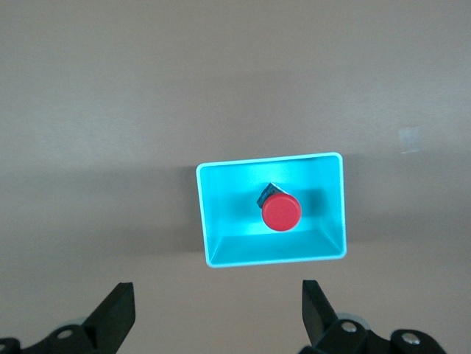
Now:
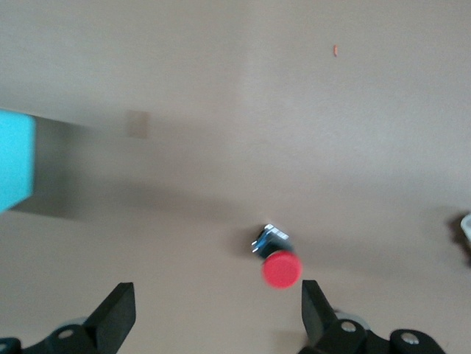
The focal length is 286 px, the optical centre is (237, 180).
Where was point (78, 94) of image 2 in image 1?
[354, 126]
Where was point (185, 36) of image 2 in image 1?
[447, 47]
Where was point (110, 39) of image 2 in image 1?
[378, 69]
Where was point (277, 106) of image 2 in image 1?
out of view
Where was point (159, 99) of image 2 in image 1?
[428, 111]
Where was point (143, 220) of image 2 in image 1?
[426, 229]
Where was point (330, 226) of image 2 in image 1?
out of view
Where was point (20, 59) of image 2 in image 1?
[302, 109]
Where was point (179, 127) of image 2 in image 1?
[451, 132]
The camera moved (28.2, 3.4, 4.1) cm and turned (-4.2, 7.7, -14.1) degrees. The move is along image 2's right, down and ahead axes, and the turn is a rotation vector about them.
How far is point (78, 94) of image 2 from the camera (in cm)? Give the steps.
Match in image 1: (354, 126)
Lens distortion: small
With the camera's turn undone = (354, 126) rotated by (4.2, -7.7, 14.1) degrees = (324, 132)
Parallax in x = 324 - 78 = 246 px
Pixels from centre = 324 - 237 = 87 px
Depth = (focal length * move right - pixels from centre * move ahead) / parallax = (286 * 28.2 - 87 * 4.1) / 246 = (8065.2 - 356.7) / 246 = 7708.5 / 246 = 31.3 cm
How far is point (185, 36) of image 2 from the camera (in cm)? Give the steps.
Match in image 1: (447, 47)
Lens distortion: small
With the camera's turn undone = (447, 47) rotated by (4.2, -7.7, 14.1) degrees = (424, 82)
Parallax in x = 424 - 185 = 239 px
Pixels from centre = 424 - 237 = 187 px
Depth = (focal length * move right - pixels from centre * move ahead) / parallax = (286 * 28.2 - 187 * 4.1) / 239 = (8065.2 - 766.7) / 239 = 7298.5 / 239 = 30.5 cm
